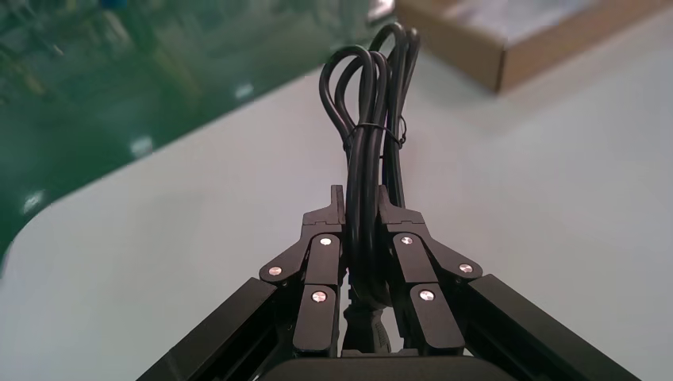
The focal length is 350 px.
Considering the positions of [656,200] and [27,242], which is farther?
[27,242]

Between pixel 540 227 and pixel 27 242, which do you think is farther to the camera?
pixel 27 242

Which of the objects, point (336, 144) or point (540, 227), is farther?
point (336, 144)

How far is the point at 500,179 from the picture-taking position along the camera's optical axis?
9.52 inches

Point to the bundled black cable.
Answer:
(373, 119)

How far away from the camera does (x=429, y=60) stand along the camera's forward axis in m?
0.357

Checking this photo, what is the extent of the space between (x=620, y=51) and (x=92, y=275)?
482mm

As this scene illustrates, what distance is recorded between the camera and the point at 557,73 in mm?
290

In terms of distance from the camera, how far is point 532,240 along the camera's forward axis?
0.211 meters

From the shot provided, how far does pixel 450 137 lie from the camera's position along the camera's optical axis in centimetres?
27.9

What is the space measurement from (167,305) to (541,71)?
0.358m

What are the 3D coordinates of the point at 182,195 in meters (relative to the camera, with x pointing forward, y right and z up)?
(0.326, -0.147, -0.001)

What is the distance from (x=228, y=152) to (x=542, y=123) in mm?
281

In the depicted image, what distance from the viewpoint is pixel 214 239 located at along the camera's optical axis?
0.280 metres

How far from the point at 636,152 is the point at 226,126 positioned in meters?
0.358

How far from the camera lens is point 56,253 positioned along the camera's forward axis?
32.1 centimetres

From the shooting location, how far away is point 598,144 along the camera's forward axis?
0.237 meters

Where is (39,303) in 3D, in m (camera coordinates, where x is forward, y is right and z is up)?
(0.286, -0.249, -0.091)
